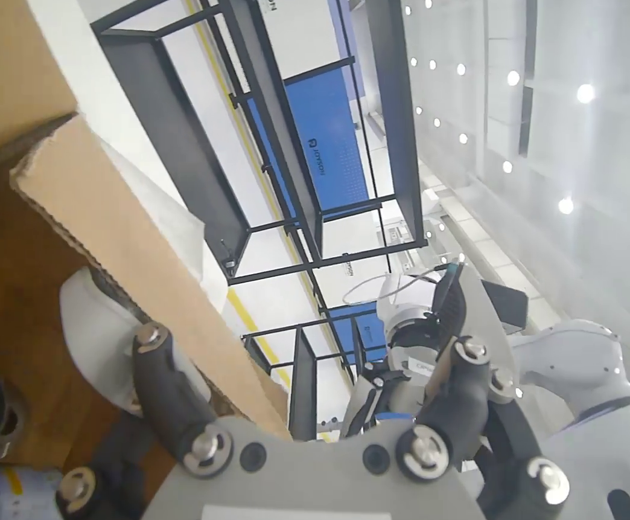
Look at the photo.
The spot at (142,121) is more remote from the camera than the spot at (607,481) by 488 mm.
Between the spot at (575,39) and the spot at (305,342), the one lying at greater depth is the spot at (575,39).
Measured from the camera, the spot at (510,482) is 66 mm away.
The range offset of the spot at (614,249) beyond the spot at (8,243) is 3519 mm.
Straight-line distance, the spot at (614,249) to the spot at (8,243): 5578 mm.
